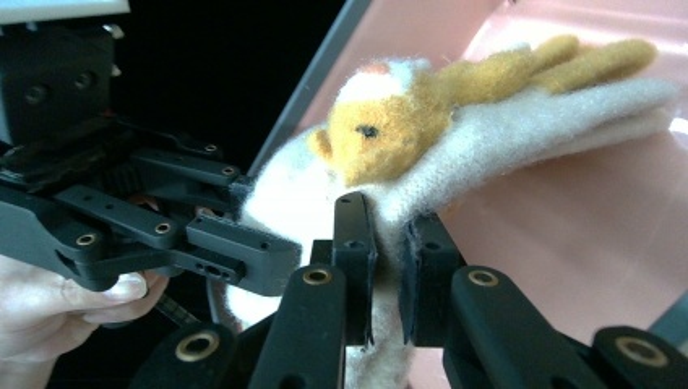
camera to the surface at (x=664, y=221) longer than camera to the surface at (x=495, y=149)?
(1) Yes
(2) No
1
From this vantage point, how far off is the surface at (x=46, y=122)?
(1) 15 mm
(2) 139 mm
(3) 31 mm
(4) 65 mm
2
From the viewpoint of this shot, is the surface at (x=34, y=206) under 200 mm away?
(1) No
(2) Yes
2
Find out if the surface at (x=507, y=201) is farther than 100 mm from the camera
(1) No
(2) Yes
2
